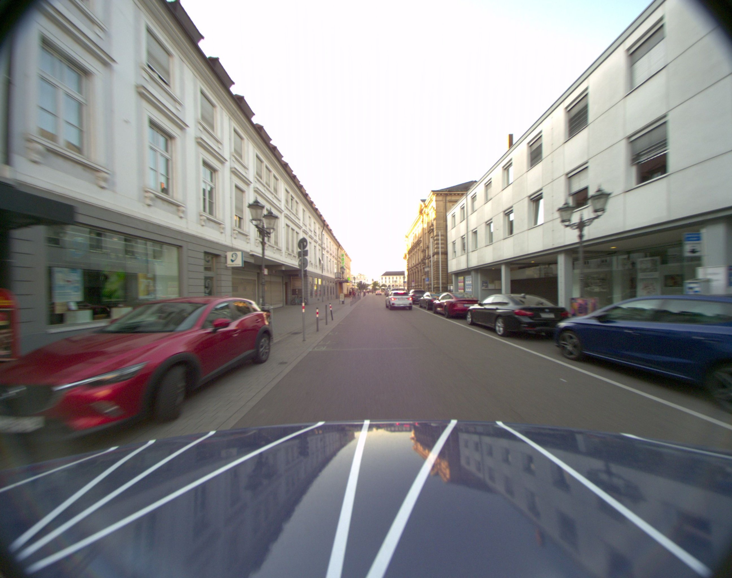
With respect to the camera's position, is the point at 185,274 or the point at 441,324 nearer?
the point at 185,274

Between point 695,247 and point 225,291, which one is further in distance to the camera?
point 225,291

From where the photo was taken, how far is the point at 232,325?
4714 millimetres

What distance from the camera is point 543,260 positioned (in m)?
17.7

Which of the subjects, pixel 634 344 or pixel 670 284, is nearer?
pixel 634 344

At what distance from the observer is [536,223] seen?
16.5m

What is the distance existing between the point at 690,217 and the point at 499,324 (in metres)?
6.81

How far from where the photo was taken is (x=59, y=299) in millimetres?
6297

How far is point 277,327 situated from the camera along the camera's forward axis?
1237cm

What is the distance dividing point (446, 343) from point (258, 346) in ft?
17.6

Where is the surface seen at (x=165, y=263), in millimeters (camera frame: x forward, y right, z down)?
(9534, -7510, -1054)

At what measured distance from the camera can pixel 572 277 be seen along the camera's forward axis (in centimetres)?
1398

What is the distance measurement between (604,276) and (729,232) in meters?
7.64

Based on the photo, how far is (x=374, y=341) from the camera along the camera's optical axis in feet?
27.7

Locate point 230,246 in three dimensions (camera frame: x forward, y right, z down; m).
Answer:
(12.64, -6.75, -2.23)

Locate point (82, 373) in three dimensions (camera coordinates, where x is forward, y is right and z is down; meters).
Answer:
(2.71, -3.01, 0.86)

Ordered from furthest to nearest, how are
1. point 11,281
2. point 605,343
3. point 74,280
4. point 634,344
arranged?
1. point 74,280
2. point 11,281
3. point 605,343
4. point 634,344

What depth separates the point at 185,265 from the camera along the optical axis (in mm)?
9742

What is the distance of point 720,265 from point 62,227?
16.4m

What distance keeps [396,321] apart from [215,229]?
9.69m

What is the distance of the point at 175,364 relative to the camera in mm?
3304

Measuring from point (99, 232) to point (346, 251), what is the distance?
59.3m

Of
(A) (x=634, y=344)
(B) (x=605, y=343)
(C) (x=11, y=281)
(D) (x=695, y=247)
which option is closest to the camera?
(A) (x=634, y=344)
